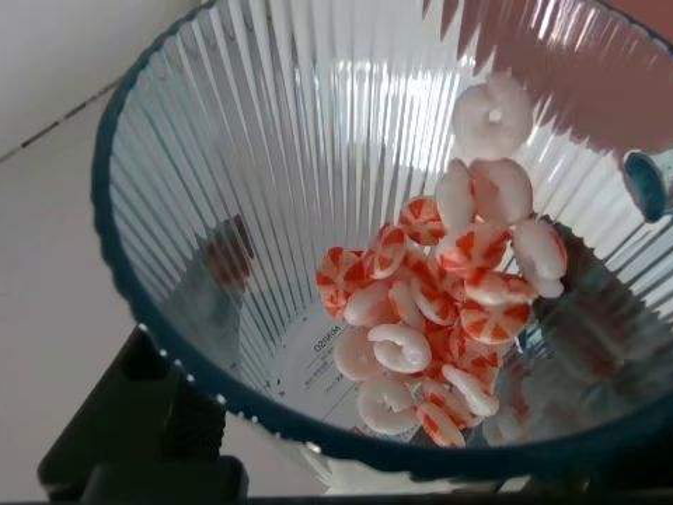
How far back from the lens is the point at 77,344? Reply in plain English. The depth of the point at 77,344 is 0.379 m.
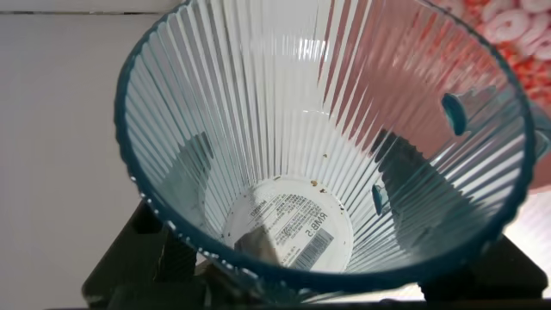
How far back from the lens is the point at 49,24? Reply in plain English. The depth of the point at 49,24 is 0.376 m.
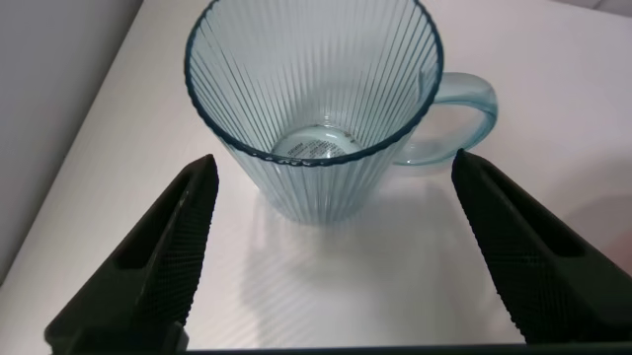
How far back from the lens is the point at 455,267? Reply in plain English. The depth of the point at 455,267 is 0.185 m.
